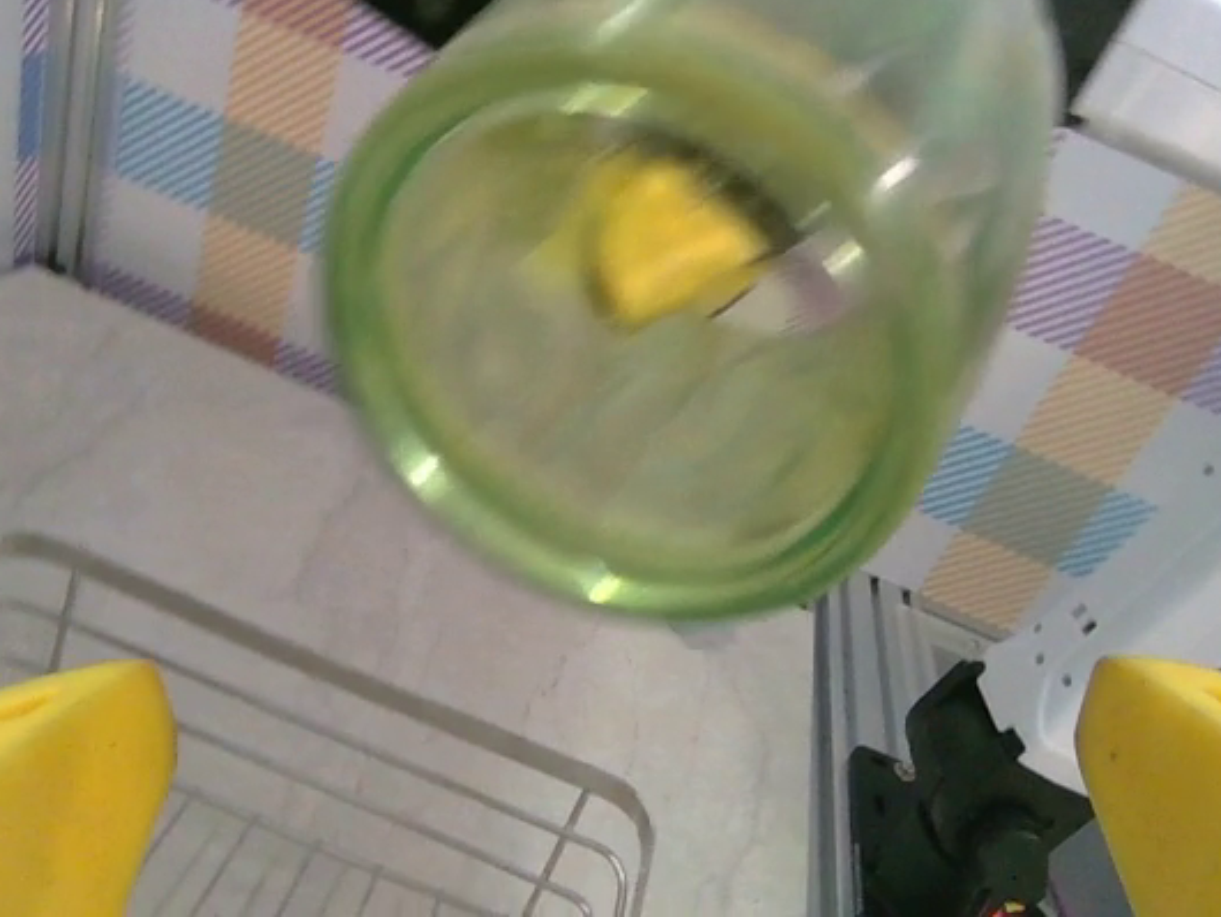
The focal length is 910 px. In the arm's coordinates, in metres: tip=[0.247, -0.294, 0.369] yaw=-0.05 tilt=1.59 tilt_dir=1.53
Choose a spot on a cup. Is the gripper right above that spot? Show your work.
Cup: pixel (687, 226)
Where the gripper would land: (623, 709)
Error right in the image: about -0.011 m, ignoring height (the point only appears right of the landing spot because of the viewpoint)
Error up in the image: about 0.003 m
Image right, in the arm's axes = (cos(yaw), sin(yaw)) = (cos(-0.05), sin(-0.05)) = (0.999, -0.050)
Image up, in the arm's axes = (-sin(yaw), cos(yaw)) = (0.050, 0.999)
Move = error right * image right + error up * image up = -0.011 * (0.999, -0.050) + 0.003 * (0.050, 0.999) = (-0.011, 0.004) m
New position = tip + move = (0.247, -0.294) + (-0.011, 0.004) = (0.236, -0.290) m
Distance to move = sqrt((-0.011)^2 + 0.004^2) = 0.012 m
Lined up (within 0.02 m)? 0.012 < 0.02, so yes
